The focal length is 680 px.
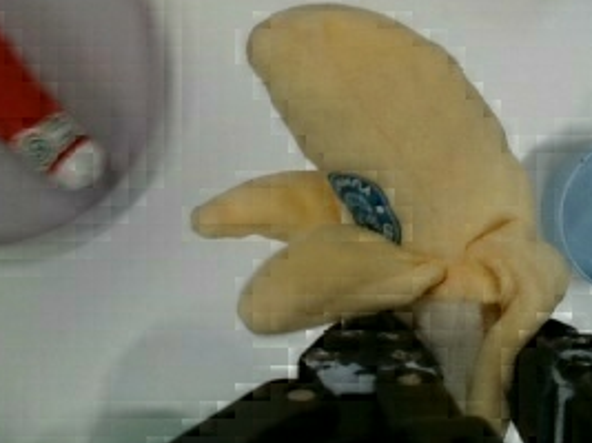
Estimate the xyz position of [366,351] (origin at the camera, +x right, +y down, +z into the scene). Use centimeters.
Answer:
(1.3, 2.4, 12.9)

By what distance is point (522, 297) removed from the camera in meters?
0.153

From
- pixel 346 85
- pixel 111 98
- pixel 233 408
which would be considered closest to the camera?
pixel 233 408

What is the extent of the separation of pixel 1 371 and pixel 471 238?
0.421m

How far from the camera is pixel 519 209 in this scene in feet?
0.541

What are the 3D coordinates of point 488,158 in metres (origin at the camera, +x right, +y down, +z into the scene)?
(0.047, -0.015, 0.166)

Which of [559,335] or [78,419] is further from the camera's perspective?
[78,419]

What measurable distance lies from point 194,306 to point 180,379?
0.052 metres

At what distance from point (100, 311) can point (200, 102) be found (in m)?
0.160

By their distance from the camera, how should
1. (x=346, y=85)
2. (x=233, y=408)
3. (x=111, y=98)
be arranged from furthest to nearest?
(x=111, y=98), (x=346, y=85), (x=233, y=408)

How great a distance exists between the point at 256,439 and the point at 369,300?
70mm

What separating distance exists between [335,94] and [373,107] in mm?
10

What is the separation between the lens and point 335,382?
116 millimetres

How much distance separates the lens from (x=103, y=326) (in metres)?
0.481

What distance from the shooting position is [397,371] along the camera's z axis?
118 mm

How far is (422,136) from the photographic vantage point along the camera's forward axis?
0.541ft

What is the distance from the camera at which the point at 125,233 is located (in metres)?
0.474

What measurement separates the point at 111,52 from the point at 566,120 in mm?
309

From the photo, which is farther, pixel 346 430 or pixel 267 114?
pixel 267 114

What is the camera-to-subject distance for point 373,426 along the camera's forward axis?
102 millimetres

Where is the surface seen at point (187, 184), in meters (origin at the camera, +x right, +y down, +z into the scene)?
(-0.074, -0.025, 0.469)

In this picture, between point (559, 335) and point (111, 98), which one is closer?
point (559, 335)

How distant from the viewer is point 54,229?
471 mm
